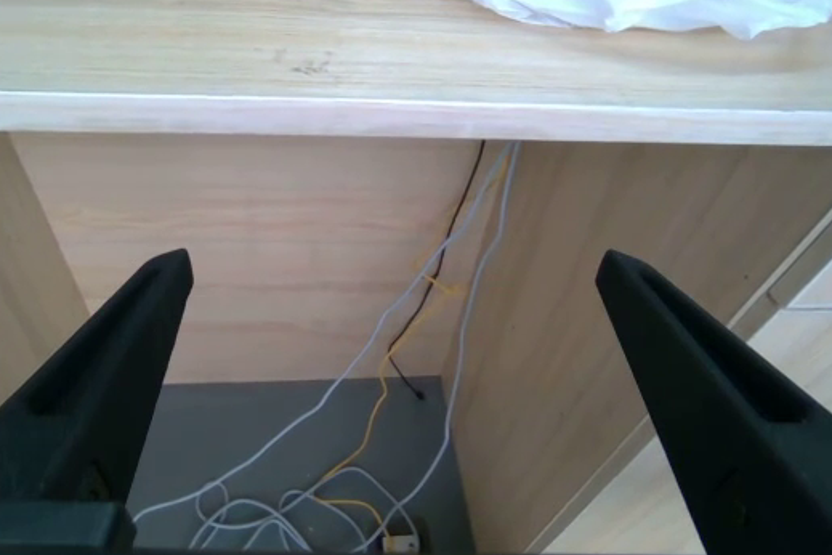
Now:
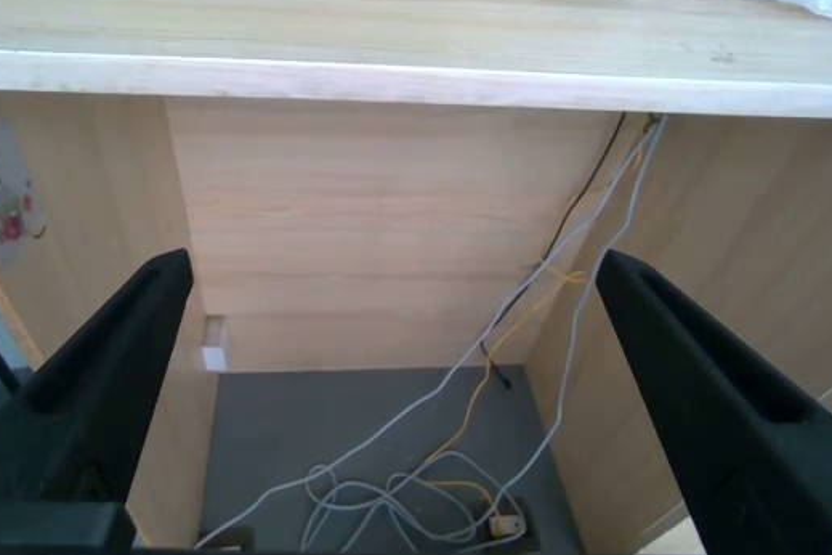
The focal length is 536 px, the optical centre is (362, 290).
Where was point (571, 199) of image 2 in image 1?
[453, 208]
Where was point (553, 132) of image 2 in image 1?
[418, 139]
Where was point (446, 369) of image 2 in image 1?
[358, 381]
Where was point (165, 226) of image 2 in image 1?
[0, 240]
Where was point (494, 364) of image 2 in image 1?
[402, 376]
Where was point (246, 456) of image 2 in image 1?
[140, 469]
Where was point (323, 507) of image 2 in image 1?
[209, 526]
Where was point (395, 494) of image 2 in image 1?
[286, 513]
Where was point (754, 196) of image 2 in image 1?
[589, 208]
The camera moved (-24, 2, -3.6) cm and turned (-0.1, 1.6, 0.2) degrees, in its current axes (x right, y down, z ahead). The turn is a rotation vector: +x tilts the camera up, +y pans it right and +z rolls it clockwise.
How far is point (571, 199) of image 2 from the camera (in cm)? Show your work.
Same point in image 1: (453, 208)
Lens distortion: small
With the camera's turn undone = (453, 208) rotated by (0.1, -1.6, -0.2) degrees = (437, 207)
Parallax in x = 437 - 571 = -134 px
Pixels from centre = 437 - 362 = 75 px
Depth = (focal length · move right - pixels from centre · move ahead) / parallax = (536 · (-24) - 75 · (-3.6)) / (-134) = (-12864 - (-270)) / (-134) = -12594 / (-134) = 94.0 cm
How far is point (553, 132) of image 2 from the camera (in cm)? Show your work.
Same point in image 1: (418, 139)
Lens distortion: small
With the camera's turn undone = (418, 139) rotated by (0.1, -1.6, -0.2) degrees = (402, 138)
Parallax in x = 402 - 553 = -151 px
Pixels from centre = 402 - 362 = 40 px
Depth = (focal length · move right - pixels from centre · move ahead) / parallax = (536 · (-24) - 40 · (-3.6)) / (-151) = (-12864 - (-144)) / (-151) = -12720 / (-151) = 84.2 cm
